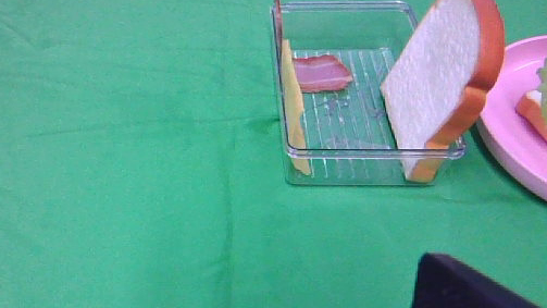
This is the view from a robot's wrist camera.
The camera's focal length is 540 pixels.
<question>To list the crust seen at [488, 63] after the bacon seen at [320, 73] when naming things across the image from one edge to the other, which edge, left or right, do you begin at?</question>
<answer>Left</answer>
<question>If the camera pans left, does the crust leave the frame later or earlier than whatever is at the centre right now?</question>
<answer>Earlier</answer>
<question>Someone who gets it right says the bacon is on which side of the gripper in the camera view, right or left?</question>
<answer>Right</answer>
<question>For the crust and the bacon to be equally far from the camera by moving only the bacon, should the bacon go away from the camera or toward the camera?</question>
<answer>Toward the camera</answer>
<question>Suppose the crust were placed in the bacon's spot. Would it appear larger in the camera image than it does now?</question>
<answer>No</answer>
